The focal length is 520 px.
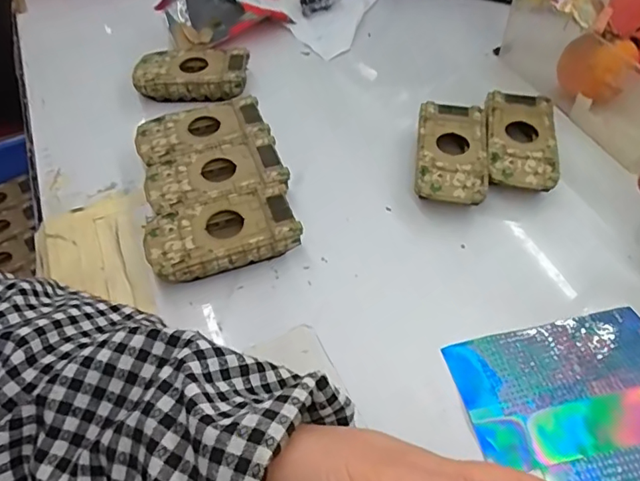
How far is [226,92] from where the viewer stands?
43.8 cm

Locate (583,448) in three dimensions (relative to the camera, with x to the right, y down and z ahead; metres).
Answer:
(0.139, 0.109, 0.273)

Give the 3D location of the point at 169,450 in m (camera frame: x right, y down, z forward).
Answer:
(-0.053, 0.073, 0.181)

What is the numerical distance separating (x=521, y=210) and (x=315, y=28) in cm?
28.3

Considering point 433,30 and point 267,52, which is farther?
point 433,30

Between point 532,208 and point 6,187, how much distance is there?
639 mm

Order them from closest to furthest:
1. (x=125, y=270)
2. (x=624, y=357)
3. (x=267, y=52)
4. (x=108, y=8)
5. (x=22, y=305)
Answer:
(x=22, y=305) → (x=624, y=357) → (x=125, y=270) → (x=267, y=52) → (x=108, y=8)

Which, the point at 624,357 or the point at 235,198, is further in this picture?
the point at 235,198

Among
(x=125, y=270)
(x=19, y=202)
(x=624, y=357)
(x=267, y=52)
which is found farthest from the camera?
(x=19, y=202)

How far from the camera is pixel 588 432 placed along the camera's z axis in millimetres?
278

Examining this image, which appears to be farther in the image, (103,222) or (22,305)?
(103,222)

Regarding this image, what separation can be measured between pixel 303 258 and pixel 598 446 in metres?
0.200

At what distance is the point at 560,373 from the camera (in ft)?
0.976

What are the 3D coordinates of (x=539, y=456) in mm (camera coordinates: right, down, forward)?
(115, 113, 271)

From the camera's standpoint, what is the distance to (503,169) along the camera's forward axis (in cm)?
37.1

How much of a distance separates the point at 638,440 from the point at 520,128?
227mm

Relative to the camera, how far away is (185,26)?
0.500m

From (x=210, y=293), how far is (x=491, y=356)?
17.7 cm

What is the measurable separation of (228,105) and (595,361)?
1.024 feet

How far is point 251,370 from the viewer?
22.4 cm

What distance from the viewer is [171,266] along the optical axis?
1.054ft

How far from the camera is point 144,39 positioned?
589mm

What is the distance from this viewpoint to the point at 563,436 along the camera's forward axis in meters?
0.277
